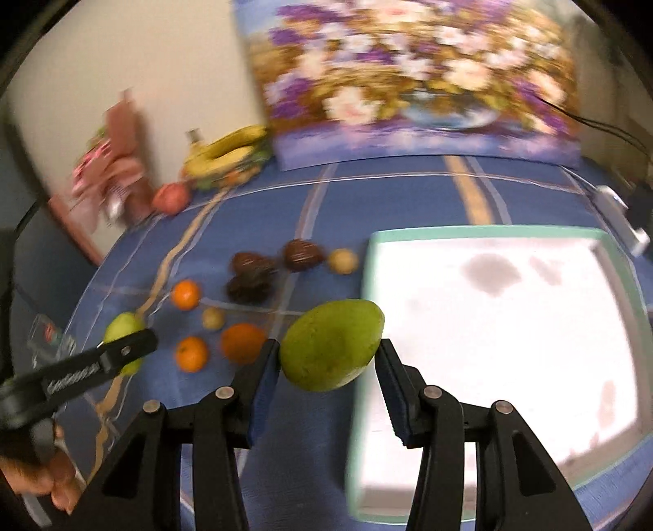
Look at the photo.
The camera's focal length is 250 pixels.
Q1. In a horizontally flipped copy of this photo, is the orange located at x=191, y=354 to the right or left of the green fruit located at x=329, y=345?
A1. Right.

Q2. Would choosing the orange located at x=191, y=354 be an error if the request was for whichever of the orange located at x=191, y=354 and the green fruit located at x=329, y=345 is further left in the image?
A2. No.

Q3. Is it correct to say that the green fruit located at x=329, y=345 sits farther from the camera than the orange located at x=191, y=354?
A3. No.

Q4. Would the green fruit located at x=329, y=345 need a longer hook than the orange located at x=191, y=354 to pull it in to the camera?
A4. No.

